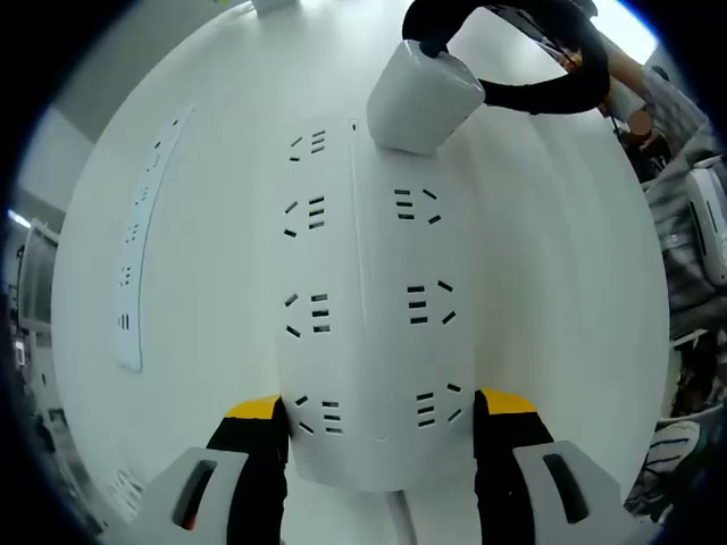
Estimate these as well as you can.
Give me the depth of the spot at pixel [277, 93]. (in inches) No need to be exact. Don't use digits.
six inches
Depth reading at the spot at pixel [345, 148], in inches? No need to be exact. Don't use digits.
four inches
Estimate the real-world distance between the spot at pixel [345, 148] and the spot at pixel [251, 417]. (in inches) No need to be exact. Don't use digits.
five inches
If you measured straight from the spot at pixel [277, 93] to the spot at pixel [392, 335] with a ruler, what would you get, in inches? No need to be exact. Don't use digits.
nine inches
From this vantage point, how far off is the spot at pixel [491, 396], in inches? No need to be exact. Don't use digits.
four inches
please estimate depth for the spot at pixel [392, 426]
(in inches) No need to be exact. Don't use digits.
three inches
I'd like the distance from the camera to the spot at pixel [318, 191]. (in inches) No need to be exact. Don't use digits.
four inches
